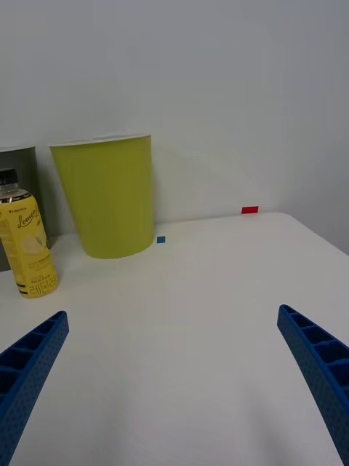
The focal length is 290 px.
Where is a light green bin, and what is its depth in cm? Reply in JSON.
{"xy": [109, 196], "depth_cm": 52.5}
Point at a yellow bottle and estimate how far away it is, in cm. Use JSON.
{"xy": [22, 234], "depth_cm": 42.4}
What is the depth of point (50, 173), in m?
0.671
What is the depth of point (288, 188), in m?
0.738
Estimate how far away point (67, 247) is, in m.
0.654
